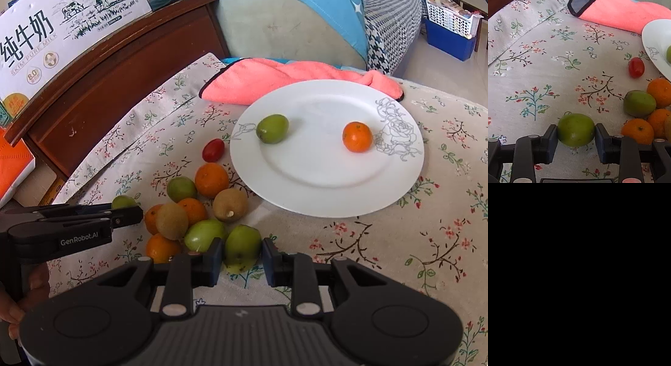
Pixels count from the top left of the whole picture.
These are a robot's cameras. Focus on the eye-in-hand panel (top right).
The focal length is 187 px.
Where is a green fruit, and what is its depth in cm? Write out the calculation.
Position in the image: (576, 129)
Opposite edges: (575, 113), (575, 148)
Span in pixels = 148 - 113 = 35 px
Actual span ≈ 2.8 cm
Distance from the camera = focal length · actual span / span in pixels = 187 · 2.8 / 35 = 15.0 cm
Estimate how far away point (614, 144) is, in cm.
10.5
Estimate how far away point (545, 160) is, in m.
0.10
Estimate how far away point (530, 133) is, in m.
0.17
